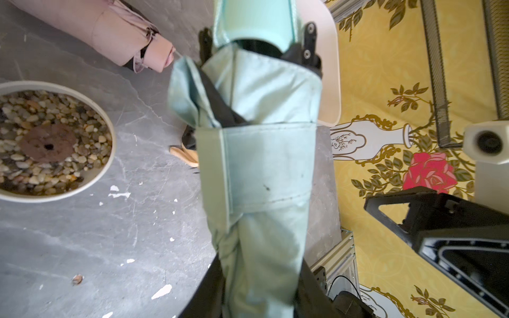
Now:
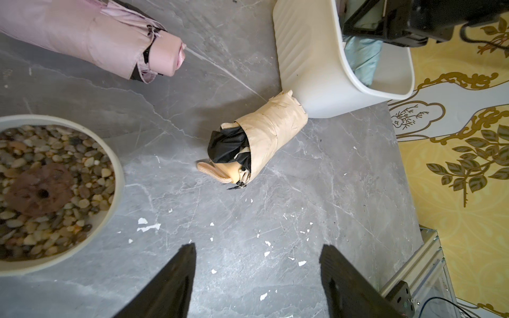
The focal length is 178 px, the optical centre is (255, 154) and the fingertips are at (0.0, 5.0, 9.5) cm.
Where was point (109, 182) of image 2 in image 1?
[104, 147]
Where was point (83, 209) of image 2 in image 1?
[81, 164]
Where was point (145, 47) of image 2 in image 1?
[143, 46]
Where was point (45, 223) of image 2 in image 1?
[48, 169]
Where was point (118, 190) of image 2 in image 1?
[113, 154]
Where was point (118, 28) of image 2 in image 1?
[121, 25]
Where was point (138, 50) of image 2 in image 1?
[136, 46]
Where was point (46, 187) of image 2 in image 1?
[52, 141]
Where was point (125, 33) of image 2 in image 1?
[127, 30]
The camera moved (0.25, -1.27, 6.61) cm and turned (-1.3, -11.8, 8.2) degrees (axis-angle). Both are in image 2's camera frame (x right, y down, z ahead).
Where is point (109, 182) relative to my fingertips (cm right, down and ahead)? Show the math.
In image 1: (104, 147)
Lens distortion: small
With the camera's turn undone = (104, 147) rotated by (1.3, 11.8, -8.2) degrees = (158, 161)
Shift in x = 158 - 109 = 49 px
Pixels from centre = 158 - 255 = -97 px
Depth = (focal length * move right - pixels from centre * move ahead) / shift = (178 * 0.25 - (-97) * 6.61) / 49 = (44.5 - (-641.17)) / 49 = 685.67 / 49 = 14.0 cm
Right of the camera: about -11.6 cm
Down from the camera: about 2.1 cm
From the fingertips = (right, down, depth) - fingertips = (-11.6, 2.1, 14.0) - (0.0, 5.0, 9.5) = (-11.6, -2.9, 4.5) cm
Between the fingers? no
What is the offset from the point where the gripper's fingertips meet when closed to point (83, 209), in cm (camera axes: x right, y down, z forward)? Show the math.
In image 1: (81, 164)
Lens distortion: small
With the camera's turn undone = (81, 164) rotated by (1.3, 11.8, -8.2) degrees = (144, 177)
Shift in x = 144 - 83 = 61 px
Pixels from centre = 144 - 255 = -111 px
Depth = (focal length * move right - pixels from centre * move ahead) / shift = (178 * 0.25 - (-111) * 6.61) / 61 = (44.5 - (-733.71)) / 61 = 778.21 / 61 = 12.8 cm
Right of the camera: about -12.4 cm
Down from the camera: about 3.8 cm
From the fingertips = (right, down, depth) - fingertips = (-12.4, 3.8, 12.8) - (0.0, 5.0, 9.5) = (-12.4, -1.2, 3.3) cm
Between the fingers? no
